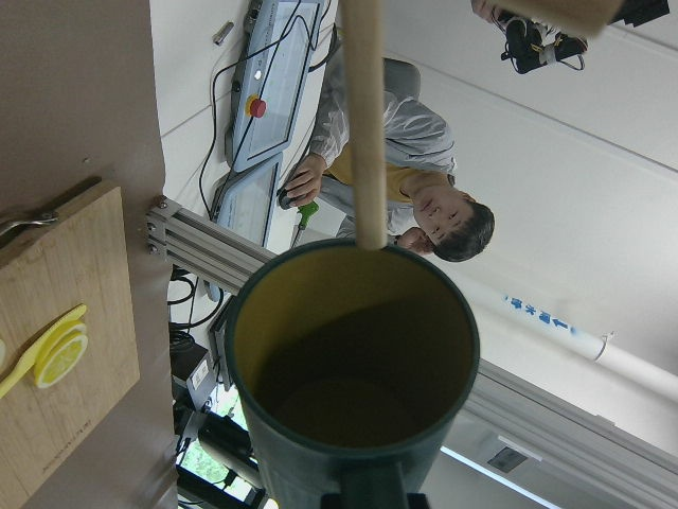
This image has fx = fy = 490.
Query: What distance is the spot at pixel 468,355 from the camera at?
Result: 15.5 centimetres
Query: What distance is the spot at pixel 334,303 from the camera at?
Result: 19.4 centimetres
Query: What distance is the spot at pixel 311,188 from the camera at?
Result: 126.4 centimetres
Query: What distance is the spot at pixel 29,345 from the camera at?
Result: 41.4 centimetres
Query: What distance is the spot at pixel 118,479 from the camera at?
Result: 80.0 centimetres
